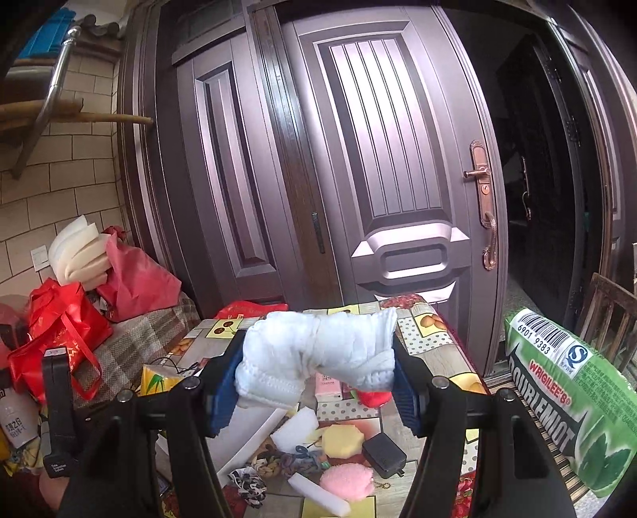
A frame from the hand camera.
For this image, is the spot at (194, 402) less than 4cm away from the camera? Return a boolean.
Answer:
False
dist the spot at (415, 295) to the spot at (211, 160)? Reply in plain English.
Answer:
The segment joining the spot at (415, 295) and the spot at (211, 160) has a length of 1006mm.
